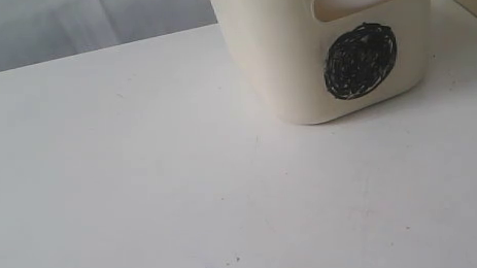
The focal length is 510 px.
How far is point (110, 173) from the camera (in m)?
0.464
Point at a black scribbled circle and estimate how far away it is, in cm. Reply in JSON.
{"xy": [361, 59], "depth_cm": 43.0}
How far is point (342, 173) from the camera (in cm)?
40.8
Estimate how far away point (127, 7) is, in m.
0.729
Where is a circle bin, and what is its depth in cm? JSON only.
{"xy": [319, 64], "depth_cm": 41.8}
